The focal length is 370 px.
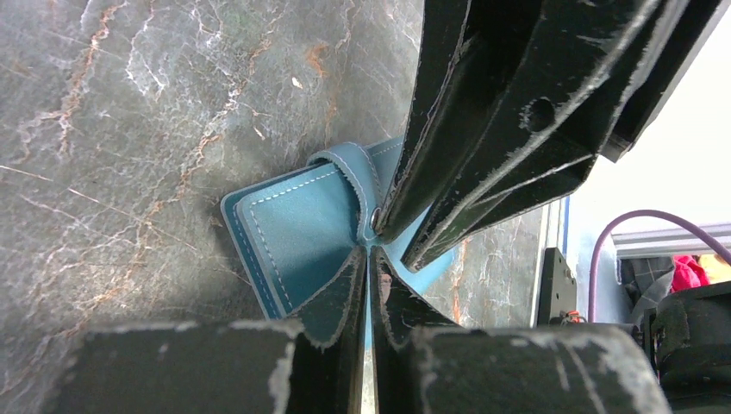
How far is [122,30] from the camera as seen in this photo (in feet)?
0.373

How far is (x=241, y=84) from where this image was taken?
142 mm

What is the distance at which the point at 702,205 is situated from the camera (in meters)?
0.515

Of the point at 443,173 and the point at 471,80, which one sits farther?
the point at 443,173

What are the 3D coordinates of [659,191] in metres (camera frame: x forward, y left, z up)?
(0.521, -0.407, 0.024)

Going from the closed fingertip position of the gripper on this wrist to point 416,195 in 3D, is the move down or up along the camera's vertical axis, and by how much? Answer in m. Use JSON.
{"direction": "up", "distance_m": 0.023}

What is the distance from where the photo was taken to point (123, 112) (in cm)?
11.0

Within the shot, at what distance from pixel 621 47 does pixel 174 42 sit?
5.12 inches

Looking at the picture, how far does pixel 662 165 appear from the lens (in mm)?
487

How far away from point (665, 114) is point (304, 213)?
0.489m

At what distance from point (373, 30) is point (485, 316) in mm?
196

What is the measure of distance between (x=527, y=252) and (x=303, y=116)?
0.250m

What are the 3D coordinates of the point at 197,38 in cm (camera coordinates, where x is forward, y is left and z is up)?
(13.2, 6.2, 6.0)

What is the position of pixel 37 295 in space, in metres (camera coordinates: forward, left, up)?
(0.090, 0.081, -0.021)

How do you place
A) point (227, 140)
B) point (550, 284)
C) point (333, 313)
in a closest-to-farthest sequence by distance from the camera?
point (333, 313) < point (227, 140) < point (550, 284)

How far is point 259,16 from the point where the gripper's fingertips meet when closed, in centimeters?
10.7

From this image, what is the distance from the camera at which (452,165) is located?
0.139 m

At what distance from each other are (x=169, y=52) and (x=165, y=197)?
0.162 feet

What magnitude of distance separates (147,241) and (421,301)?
0.267 ft

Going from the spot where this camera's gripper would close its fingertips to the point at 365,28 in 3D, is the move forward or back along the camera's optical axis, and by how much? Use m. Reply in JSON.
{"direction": "forward", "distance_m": 0.057}

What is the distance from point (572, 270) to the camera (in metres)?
0.416

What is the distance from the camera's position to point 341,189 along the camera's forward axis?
0.482 ft

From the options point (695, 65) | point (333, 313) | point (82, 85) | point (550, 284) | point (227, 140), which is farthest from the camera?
point (695, 65)

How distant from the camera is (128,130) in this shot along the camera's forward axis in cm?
11.0

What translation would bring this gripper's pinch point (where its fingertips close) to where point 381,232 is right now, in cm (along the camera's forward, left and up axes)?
(0.1, -0.6, 0.9)

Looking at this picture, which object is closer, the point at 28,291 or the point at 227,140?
the point at 28,291

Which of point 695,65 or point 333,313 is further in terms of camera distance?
point 695,65
